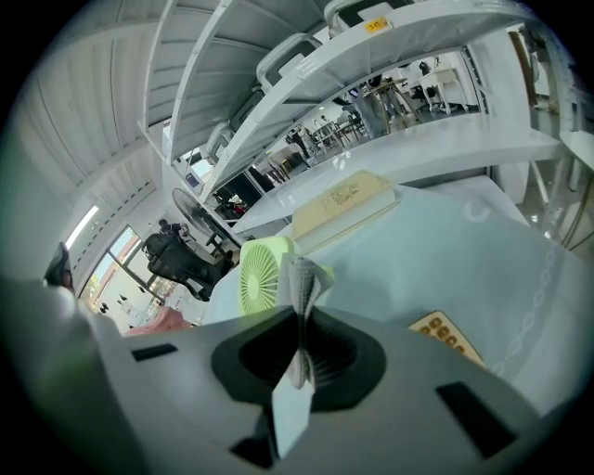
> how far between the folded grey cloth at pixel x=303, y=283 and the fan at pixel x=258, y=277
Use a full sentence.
Between the folded grey cloth at pixel x=303, y=283 and the fan at pixel x=258, y=277, the distance is 9.8 cm.
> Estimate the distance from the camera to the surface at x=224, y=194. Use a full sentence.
Measured from the camera, the surface at x=224, y=194 is 394.0 cm away.
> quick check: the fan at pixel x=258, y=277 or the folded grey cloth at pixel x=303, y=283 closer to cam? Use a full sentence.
Of the fan at pixel x=258, y=277 and the folded grey cloth at pixel x=303, y=283, the lower depth value goes to the folded grey cloth.
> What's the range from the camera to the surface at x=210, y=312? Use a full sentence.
Relative to the camera, the surface at x=210, y=312 sits at a depth of 34.9 cm.
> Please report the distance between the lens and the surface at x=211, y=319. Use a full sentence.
In this image, the depth of the surface at x=211, y=319 is roughly 32.0 cm.
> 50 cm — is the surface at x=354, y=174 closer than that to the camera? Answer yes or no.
yes
